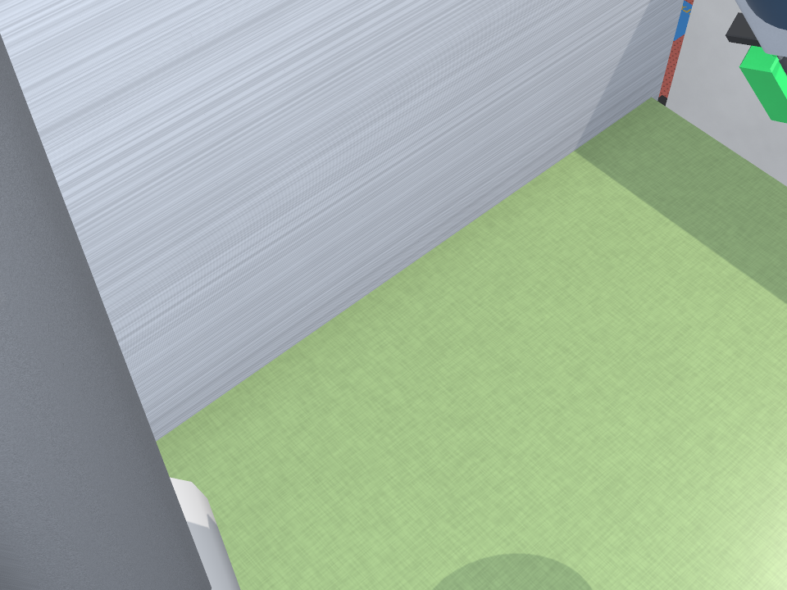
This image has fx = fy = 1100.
Query: What's the z-distance of the point at <570, 539> from the camera in centimetres?
Result: Relative to the camera, the point at <570, 539> sits at a depth of 71.4 cm.
Query: By how much does the camera's distance to the point at <243, 229> exceed its distance to the point at <114, 457> in centimetres?
Result: Along the optical axis, the point at <243, 229> lies beyond the point at <114, 457> by 32.5 cm.
Query: Camera distance of the point at <160, 587> in centimetres?
Result: The camera is separated from the point at <160, 587> by 42.3 cm.
Query: Depth of the point at <729, 573> from the viewer in centimetres?
Result: In this image, the depth of the point at <729, 573> is roughly 70.0 cm.
